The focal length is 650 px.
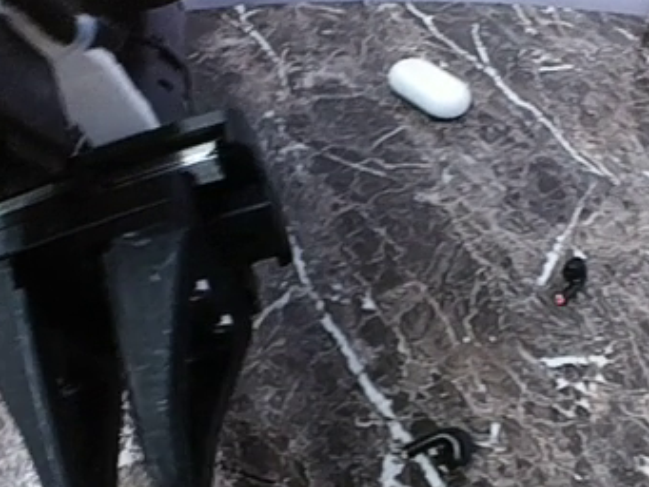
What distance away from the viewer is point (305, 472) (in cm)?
27.2

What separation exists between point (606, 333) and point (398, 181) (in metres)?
0.160

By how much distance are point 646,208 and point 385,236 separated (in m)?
0.193

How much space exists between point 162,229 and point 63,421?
2.03 inches

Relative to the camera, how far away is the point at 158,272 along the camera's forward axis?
0.487 ft

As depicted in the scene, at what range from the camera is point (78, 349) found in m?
0.164

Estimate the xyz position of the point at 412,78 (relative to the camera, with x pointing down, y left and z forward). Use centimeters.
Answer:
(-12.2, -6.2, 46.7)

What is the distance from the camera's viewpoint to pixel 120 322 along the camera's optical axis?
146 mm

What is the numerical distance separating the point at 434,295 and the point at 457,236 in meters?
0.050

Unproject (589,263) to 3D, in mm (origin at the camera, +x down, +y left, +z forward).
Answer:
(10, -160, 373)

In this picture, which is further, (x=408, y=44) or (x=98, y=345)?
(x=408, y=44)

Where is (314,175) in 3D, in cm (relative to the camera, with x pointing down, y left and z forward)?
(-4.2, 0.6, 41.0)

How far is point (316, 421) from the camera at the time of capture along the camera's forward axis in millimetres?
290

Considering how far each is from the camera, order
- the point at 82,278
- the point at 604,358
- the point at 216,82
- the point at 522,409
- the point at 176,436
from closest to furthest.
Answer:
the point at 176,436 → the point at 82,278 → the point at 522,409 → the point at 604,358 → the point at 216,82

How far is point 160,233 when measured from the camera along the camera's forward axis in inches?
5.98

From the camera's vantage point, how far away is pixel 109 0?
18.7 cm

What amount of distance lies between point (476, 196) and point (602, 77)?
0.240 meters

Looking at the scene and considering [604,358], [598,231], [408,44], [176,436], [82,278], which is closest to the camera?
[176,436]

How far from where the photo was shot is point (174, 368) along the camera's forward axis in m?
0.144

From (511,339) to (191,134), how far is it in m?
0.224

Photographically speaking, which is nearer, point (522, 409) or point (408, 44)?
point (522, 409)

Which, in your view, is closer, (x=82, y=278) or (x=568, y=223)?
(x=82, y=278)

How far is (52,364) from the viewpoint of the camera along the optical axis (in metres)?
0.149
